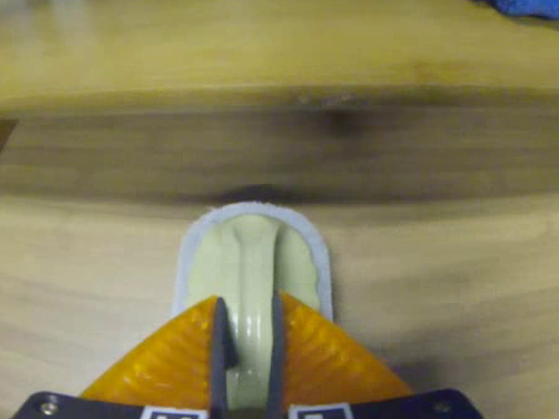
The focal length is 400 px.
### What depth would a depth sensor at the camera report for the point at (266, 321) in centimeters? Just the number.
14.1

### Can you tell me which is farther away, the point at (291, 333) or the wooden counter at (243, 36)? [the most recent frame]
wooden counter at (243, 36)

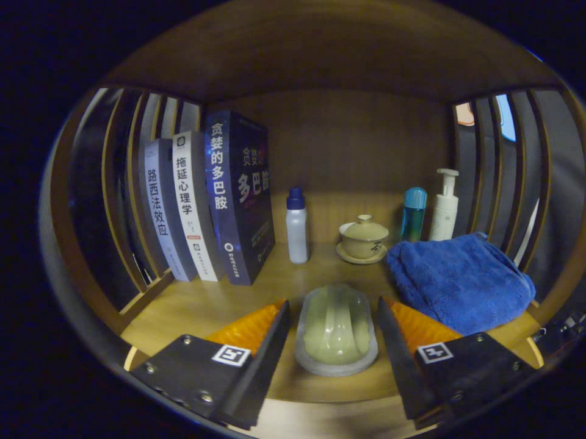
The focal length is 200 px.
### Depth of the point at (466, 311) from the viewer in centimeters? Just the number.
10.7

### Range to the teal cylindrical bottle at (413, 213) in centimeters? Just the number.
26.9

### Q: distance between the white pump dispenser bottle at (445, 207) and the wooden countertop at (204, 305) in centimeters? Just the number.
41.2

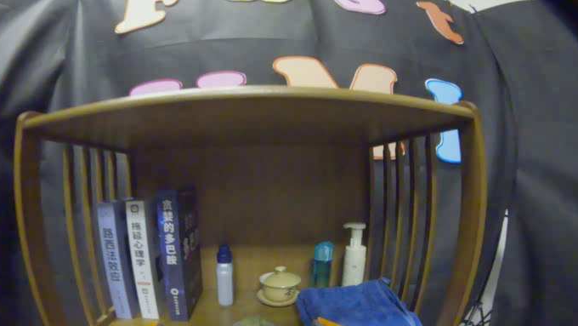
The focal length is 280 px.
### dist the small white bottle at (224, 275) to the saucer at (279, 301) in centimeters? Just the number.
12.1

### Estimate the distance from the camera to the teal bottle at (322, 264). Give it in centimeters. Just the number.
49.7

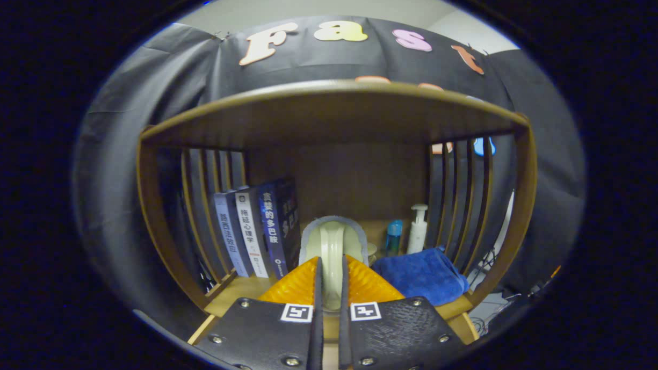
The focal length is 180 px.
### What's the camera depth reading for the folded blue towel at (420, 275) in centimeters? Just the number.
27.4

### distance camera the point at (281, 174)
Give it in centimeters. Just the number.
48.4

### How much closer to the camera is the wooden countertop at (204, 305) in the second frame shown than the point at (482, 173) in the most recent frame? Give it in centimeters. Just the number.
28.3

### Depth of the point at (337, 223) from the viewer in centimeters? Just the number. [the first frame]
23.4

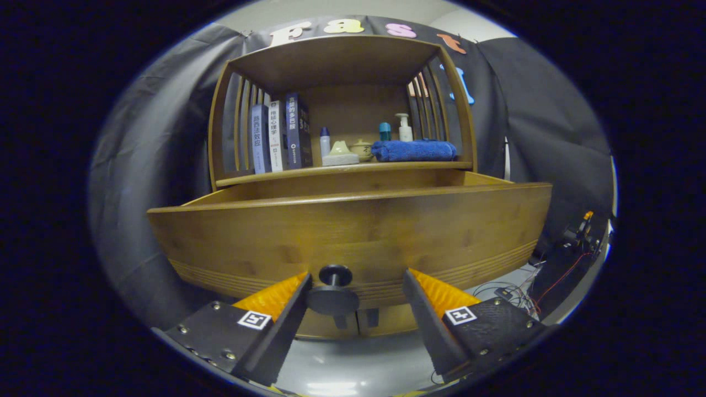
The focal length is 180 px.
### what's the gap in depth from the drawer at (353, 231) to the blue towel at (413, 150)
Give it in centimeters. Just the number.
22.0

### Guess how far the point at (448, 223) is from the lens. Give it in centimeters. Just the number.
12.7

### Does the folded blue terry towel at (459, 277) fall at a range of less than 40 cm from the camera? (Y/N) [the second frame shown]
Y

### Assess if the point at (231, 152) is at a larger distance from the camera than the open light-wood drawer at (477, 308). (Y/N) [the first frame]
Y

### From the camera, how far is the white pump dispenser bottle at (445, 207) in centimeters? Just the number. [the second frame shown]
26.5

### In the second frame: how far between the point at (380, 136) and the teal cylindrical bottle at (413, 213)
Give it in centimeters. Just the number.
18.3

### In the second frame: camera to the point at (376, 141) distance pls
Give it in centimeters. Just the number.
32.9

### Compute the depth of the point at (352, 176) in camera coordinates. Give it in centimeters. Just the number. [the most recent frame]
40.4

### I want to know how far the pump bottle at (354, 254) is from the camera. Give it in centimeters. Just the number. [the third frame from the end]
51.8

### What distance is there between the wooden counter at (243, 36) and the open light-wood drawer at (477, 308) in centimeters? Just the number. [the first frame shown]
19.9

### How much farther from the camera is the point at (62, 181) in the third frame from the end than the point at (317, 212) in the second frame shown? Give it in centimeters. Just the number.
17.2

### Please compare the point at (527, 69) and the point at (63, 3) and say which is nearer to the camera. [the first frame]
point at (527, 69)

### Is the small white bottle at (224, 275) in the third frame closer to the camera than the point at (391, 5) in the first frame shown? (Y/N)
N

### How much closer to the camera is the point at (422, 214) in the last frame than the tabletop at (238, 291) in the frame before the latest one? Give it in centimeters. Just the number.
16.7

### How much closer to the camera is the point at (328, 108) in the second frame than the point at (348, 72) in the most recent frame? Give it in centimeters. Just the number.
11.6

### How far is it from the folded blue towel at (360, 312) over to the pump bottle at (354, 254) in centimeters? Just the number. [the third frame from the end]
16.6

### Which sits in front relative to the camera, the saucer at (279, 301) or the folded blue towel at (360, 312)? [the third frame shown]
folded blue towel

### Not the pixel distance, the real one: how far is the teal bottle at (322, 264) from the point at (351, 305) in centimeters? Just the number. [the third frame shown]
12.4

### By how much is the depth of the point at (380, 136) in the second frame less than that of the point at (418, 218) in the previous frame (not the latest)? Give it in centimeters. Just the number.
7.4

